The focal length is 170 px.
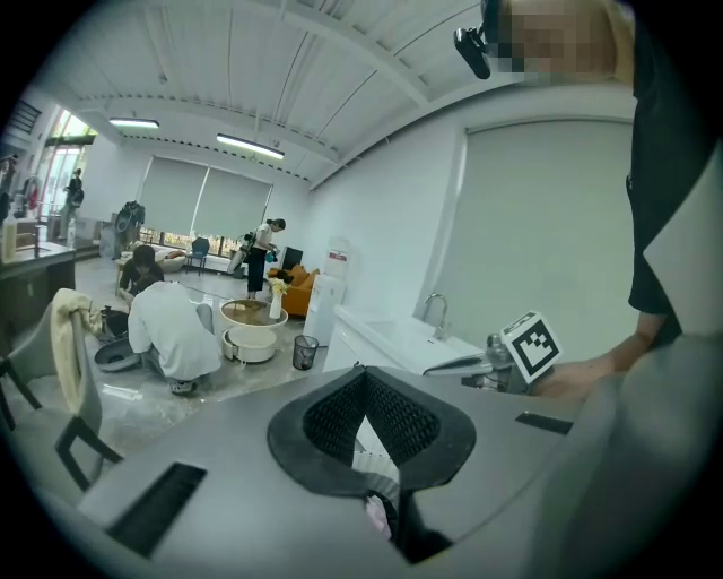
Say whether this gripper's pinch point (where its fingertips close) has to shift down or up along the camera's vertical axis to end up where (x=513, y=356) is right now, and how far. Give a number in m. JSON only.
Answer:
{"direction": "down", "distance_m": 0.039}

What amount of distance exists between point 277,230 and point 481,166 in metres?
2.934

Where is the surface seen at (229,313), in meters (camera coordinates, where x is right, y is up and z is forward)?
(-1.139, -0.251, 1.240)

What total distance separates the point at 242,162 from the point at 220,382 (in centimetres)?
512.2

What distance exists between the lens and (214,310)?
2.097 m

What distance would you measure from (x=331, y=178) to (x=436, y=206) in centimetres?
321.6

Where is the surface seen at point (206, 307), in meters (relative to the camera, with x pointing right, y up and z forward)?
(-1.165, -0.167, 1.004)

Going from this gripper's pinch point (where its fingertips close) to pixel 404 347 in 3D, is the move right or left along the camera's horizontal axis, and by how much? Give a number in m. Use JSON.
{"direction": "right", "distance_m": 0.274}

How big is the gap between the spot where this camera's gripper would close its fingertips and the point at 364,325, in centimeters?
81.9

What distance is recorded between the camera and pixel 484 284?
102.7 cm

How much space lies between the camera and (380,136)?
6.041 ft

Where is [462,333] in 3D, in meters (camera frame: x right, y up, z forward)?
(0.711, -0.344, 1.086)

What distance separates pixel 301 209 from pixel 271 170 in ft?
4.622

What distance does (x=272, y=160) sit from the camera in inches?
134.31

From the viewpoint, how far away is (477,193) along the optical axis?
112.1 centimetres

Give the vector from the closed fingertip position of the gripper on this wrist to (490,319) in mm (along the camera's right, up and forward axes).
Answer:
(831, -175, 841)

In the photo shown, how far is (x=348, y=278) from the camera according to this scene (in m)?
2.124

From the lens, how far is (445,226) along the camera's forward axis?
49.49 inches

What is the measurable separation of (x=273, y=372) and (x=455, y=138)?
2703 mm

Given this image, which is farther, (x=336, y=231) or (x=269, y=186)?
(x=269, y=186)

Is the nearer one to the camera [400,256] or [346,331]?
[346,331]

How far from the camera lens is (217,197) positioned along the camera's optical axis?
3.394m

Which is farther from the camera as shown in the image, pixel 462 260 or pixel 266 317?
pixel 266 317

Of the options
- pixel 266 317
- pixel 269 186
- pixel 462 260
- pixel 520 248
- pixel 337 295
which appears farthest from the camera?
pixel 269 186

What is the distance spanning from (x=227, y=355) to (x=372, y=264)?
1.680 meters

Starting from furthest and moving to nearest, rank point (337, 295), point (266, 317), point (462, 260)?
point (337, 295), point (266, 317), point (462, 260)

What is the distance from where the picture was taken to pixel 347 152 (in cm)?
259.3
